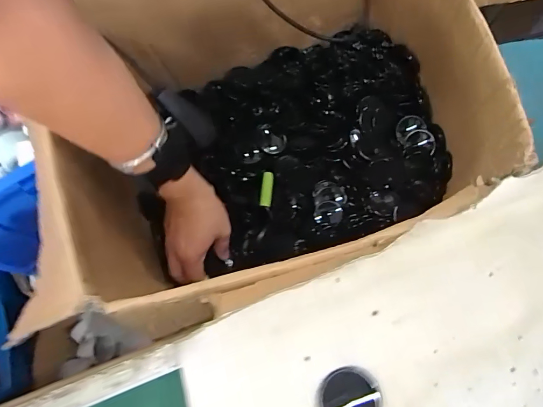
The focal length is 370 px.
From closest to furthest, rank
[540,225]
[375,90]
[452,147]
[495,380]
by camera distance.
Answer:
[495,380], [540,225], [452,147], [375,90]

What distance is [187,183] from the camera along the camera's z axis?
37.6 centimetres

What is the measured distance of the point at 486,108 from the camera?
0.325 m

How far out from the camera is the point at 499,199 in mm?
254

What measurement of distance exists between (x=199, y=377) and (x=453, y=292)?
0.577 feet

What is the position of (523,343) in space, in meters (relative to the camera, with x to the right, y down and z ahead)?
(0.166, 0.093, 0.223)

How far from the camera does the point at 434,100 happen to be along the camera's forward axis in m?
0.444

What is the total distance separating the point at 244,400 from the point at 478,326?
159mm

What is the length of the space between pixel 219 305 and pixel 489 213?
204 mm

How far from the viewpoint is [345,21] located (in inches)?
18.75

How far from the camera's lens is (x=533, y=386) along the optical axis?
8.55 inches

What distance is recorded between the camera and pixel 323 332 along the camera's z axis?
24.1 cm

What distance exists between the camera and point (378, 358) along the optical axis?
22.9cm

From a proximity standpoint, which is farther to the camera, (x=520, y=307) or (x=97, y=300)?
(x=97, y=300)

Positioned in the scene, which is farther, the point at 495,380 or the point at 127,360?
the point at 127,360

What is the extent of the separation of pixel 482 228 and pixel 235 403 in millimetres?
204

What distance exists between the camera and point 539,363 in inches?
8.61

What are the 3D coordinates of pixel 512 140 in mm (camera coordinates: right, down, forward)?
(206, -54, 289)

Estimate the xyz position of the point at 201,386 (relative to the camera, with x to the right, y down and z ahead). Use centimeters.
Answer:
(-4.2, 11.5, 24.3)

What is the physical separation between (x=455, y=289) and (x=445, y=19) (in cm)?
27.8

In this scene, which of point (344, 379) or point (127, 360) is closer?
point (344, 379)

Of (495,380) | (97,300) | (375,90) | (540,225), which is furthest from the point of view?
(375,90)

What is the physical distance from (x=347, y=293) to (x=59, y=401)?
19.7 centimetres
